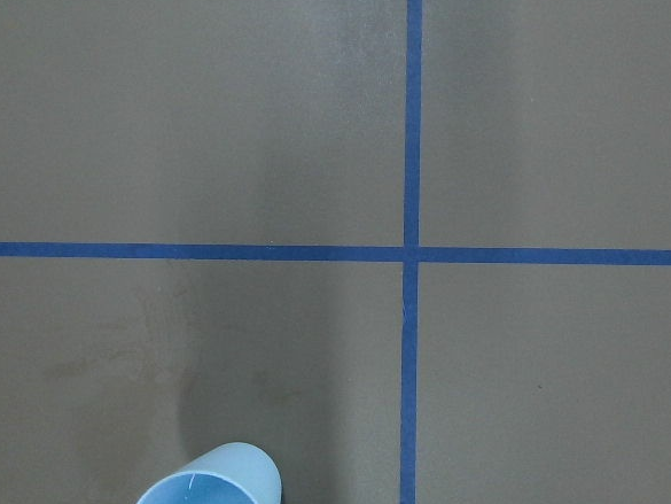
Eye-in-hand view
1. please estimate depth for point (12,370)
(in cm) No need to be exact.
~36 centimeters
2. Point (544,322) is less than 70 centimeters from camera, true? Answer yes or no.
yes
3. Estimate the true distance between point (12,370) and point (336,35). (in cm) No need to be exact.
~32 centimeters
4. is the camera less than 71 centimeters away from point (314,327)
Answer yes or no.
yes
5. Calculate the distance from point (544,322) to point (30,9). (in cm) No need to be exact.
~41 centimeters
